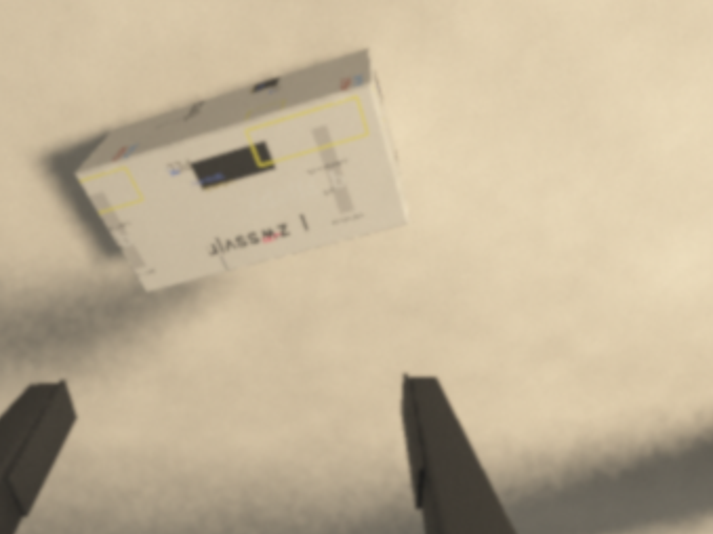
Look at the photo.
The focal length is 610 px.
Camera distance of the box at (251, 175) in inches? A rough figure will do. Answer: 7 inches
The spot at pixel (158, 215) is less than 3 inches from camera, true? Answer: no
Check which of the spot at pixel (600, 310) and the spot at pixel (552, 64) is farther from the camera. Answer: the spot at pixel (600, 310)
